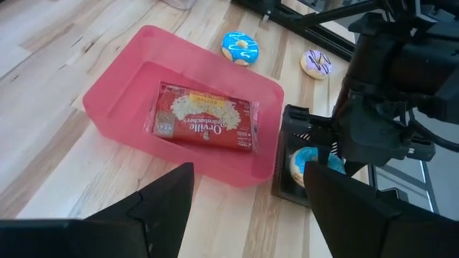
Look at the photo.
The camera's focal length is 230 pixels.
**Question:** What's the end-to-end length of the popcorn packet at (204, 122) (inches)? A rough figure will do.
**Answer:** 7 inches.

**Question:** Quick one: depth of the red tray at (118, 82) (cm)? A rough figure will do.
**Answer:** 34 centimetres.

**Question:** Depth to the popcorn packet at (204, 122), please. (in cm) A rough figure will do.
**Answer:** 37 centimetres.

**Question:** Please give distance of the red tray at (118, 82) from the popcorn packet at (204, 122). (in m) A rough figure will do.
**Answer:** 0.14 metres.

